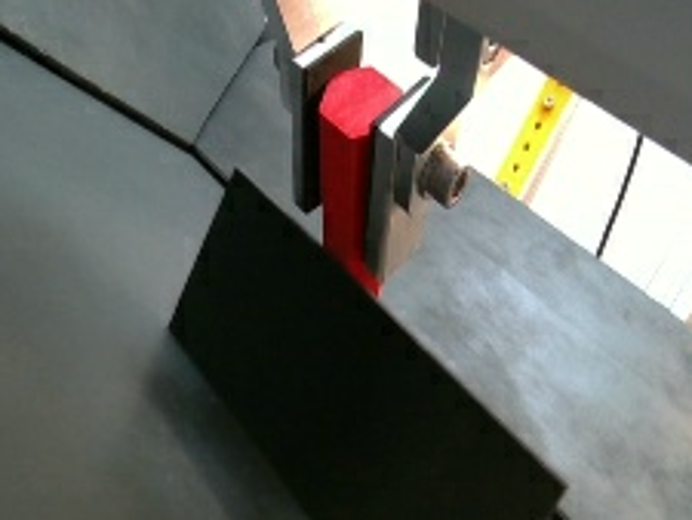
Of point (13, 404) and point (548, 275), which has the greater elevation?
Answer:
Point (548, 275)
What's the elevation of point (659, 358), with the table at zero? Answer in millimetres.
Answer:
111mm
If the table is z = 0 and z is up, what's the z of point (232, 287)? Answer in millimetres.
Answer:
24mm
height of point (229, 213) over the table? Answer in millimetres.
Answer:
38mm
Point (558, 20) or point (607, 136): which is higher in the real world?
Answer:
Point (607, 136)
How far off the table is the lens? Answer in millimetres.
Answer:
63mm
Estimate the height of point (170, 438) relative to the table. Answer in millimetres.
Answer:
0mm
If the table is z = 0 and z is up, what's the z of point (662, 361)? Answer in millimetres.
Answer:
110mm
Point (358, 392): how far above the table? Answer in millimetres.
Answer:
30mm
